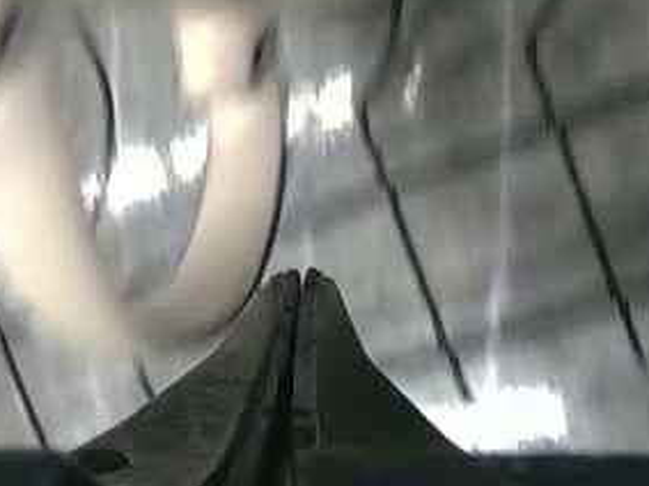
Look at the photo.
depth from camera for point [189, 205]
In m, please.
0.223 meters
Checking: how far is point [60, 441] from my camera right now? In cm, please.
25.0 centimeters
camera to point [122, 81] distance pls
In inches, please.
8.8 inches
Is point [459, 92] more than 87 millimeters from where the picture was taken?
yes
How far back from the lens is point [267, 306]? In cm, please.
12.9 centimeters
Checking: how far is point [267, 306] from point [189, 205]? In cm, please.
9.9 centimeters
